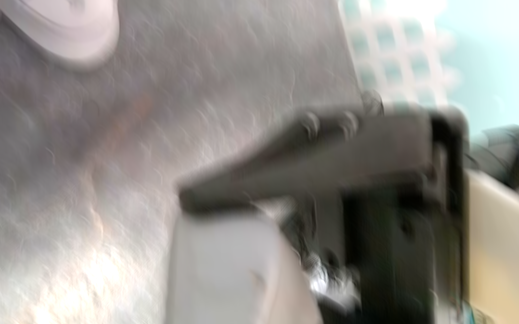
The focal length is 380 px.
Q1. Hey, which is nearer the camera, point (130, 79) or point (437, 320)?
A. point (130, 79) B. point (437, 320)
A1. B.

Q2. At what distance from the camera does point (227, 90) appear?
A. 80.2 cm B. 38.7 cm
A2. B.

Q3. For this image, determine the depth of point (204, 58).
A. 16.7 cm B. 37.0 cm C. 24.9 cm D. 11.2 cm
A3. B.

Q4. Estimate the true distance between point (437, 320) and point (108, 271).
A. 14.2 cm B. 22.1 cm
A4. B.

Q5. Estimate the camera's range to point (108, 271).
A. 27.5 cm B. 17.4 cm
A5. A.

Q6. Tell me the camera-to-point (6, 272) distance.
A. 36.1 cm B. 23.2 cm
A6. B.

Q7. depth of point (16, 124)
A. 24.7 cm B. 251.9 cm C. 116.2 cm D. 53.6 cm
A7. A.

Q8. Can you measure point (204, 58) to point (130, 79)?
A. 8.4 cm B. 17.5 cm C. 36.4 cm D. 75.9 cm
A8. A.

